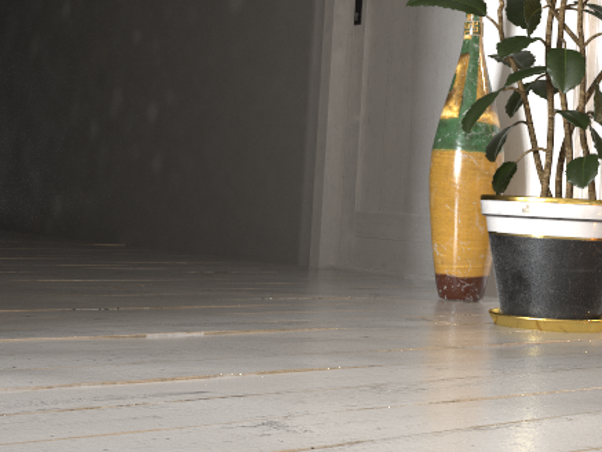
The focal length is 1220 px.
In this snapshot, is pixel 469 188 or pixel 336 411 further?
pixel 469 188

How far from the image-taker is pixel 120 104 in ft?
20.1

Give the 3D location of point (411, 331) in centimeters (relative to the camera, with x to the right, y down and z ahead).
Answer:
(23, 22, 258)

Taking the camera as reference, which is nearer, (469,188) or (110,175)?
(469,188)

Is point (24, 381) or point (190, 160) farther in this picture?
point (190, 160)

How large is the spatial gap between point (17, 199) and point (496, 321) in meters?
4.71

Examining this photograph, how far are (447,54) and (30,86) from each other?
130 inches

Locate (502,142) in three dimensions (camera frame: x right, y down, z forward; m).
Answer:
(0.50, -0.21, 3.03)

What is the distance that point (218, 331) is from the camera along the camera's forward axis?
2.40 m

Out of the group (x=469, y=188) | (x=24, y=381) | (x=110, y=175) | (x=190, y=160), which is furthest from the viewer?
(x=110, y=175)

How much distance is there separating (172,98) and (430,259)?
1.82 metres

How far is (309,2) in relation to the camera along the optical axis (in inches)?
192

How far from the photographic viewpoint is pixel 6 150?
7.20 m

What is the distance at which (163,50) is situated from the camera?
5811 mm

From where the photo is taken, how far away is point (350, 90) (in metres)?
4.83

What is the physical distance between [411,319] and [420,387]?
1.05 meters

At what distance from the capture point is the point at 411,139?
454 cm

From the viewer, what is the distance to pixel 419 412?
159 centimetres

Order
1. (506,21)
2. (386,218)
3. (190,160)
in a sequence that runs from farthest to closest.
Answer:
(190,160) > (386,218) > (506,21)

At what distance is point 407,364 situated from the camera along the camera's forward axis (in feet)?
6.74

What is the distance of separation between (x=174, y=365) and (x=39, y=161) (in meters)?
5.10

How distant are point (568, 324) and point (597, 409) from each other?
1048 millimetres

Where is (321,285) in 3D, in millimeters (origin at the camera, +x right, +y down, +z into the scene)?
(66, 182, 3821)
